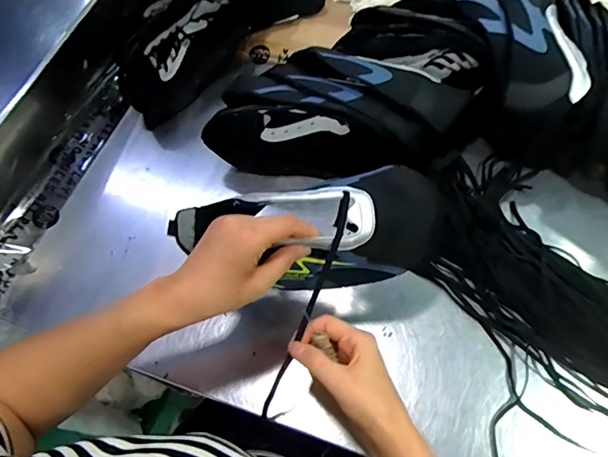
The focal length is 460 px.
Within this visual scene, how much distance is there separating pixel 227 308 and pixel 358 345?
0.120 metres

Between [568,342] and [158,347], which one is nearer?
[568,342]

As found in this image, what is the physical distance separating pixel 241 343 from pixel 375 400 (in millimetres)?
206

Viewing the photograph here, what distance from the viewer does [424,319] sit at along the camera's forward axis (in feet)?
1.716

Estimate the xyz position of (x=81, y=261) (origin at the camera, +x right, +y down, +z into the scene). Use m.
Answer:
(-0.290, 0.043, 0.598)

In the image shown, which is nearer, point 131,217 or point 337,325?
point 337,325

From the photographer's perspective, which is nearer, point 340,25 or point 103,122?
point 103,122

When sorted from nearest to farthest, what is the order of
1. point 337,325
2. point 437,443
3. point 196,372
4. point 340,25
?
1. point 337,325
2. point 437,443
3. point 196,372
4. point 340,25

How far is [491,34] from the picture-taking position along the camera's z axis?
1.732 feet

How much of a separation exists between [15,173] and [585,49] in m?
0.763

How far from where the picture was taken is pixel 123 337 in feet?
1.253

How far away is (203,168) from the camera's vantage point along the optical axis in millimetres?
640

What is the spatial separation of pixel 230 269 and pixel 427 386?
0.268 metres

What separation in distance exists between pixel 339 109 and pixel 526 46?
0.741ft

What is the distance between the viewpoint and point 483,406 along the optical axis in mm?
478

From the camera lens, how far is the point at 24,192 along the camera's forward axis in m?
0.635

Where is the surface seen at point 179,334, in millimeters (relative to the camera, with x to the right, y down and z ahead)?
(-147, 126, 541)

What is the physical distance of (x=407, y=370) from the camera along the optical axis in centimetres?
50.2

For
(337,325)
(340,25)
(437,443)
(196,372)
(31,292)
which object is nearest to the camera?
(337,325)

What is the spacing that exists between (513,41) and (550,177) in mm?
184

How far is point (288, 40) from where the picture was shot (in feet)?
2.448

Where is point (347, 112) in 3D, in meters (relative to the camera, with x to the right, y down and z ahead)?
(0.050, -0.135, 0.527)

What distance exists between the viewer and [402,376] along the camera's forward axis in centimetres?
49.9
